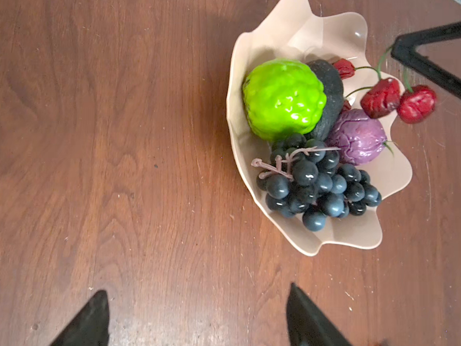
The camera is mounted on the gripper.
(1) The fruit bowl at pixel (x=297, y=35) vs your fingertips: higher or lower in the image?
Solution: Higher.
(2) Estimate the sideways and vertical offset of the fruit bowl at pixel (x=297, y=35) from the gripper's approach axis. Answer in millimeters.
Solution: Right: 120 mm, up: 63 mm.
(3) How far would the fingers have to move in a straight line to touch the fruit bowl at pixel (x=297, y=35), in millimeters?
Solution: 305 mm.
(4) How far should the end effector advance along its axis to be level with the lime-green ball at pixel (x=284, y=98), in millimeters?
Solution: 174 mm.
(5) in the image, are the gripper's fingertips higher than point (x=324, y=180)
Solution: No.
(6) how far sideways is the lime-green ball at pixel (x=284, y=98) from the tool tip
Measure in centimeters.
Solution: Right: 8.1 cm.
